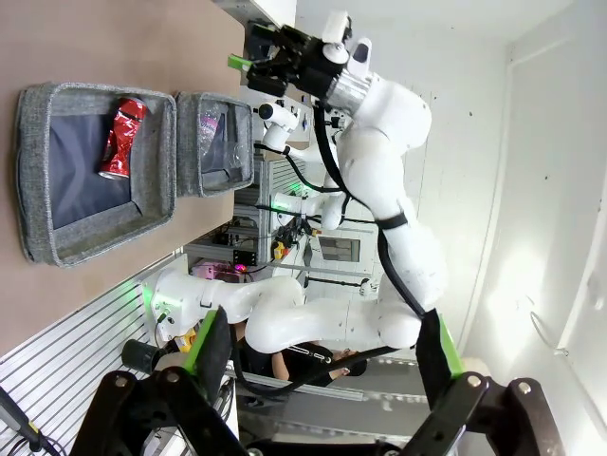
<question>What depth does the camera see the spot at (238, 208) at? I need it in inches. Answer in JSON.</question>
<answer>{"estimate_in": 76.5}</answer>
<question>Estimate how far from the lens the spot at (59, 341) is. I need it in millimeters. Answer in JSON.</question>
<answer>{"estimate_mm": 547}</answer>
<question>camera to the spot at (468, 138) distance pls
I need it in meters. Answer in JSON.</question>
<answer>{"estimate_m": 3.257}</answer>
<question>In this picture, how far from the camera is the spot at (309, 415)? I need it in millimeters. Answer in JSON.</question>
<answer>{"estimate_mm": 2973}</answer>
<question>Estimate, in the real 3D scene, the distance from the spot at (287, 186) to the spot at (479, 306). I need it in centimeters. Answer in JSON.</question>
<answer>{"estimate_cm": 251.5}</answer>
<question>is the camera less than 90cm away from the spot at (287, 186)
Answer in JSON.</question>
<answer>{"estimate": false}</answer>
